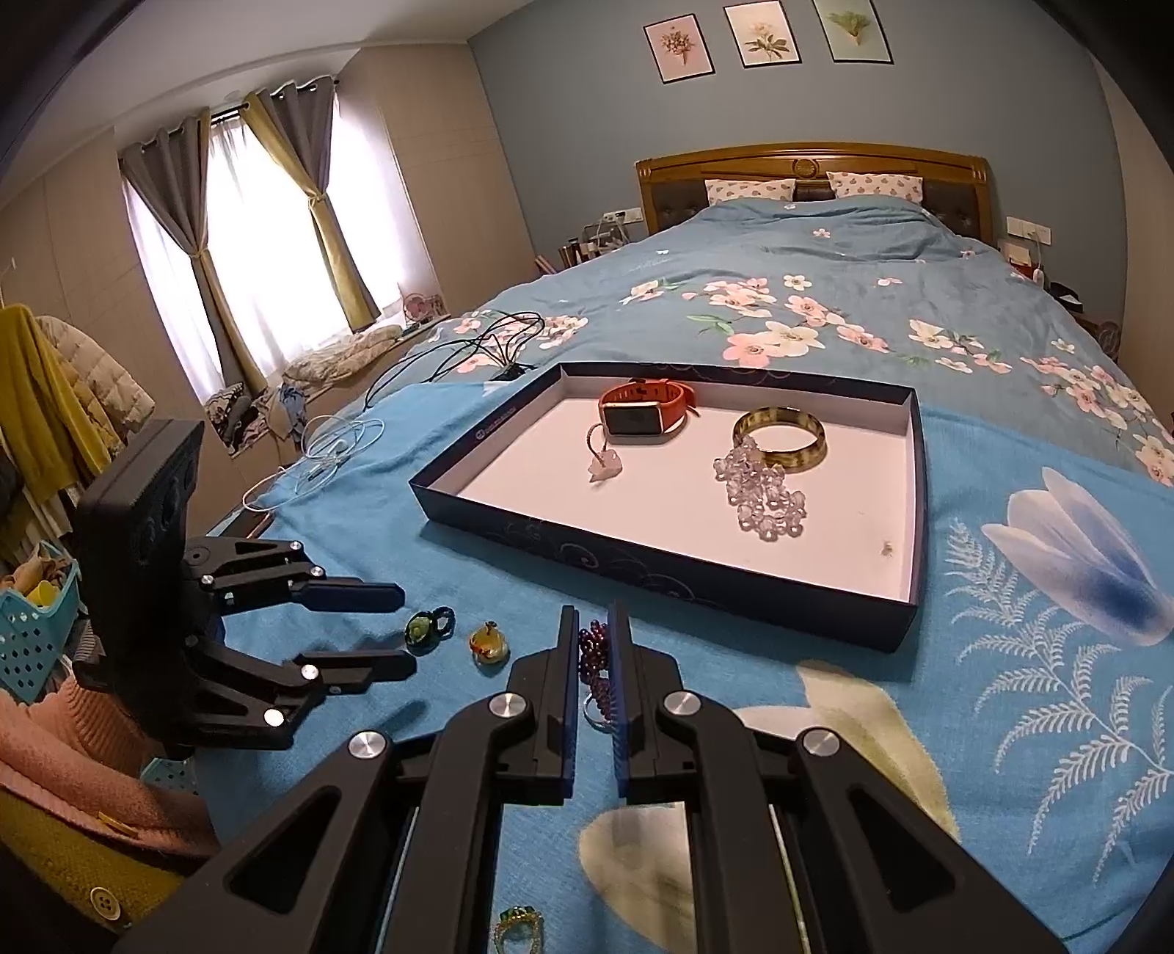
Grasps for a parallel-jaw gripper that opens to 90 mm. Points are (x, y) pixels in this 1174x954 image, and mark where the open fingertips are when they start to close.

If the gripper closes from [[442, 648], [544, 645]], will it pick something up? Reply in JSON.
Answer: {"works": false, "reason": "slips"}

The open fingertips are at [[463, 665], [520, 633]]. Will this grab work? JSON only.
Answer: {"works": true}

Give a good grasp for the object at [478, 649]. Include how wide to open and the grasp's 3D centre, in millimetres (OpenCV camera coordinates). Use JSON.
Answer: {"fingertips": [[456, 665], [525, 629]], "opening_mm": 38, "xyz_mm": [-47, 66, 204]}

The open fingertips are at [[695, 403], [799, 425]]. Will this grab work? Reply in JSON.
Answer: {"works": false, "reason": "finger_hits_object"}

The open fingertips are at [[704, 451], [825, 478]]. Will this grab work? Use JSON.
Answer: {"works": false, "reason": "slips"}

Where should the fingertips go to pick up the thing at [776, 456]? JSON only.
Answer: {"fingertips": [[727, 417], [820, 470]]}

